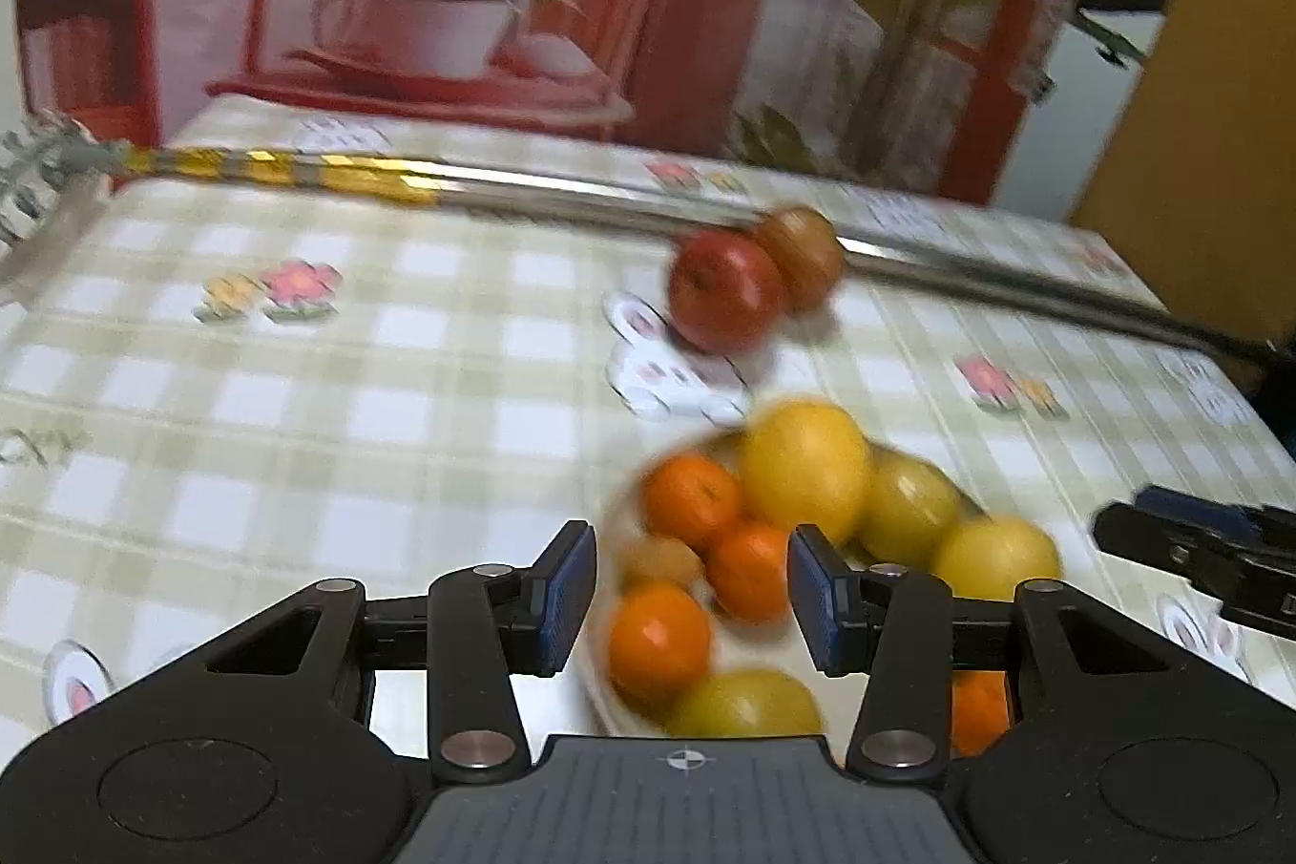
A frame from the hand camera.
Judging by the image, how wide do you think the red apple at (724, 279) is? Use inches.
Just about 2.3 in.
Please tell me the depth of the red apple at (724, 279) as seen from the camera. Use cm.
That's 34.6 cm.
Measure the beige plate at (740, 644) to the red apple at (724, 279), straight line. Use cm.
Looks like 17.5 cm.
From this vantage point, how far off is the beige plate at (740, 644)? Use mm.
It's 248 mm away.
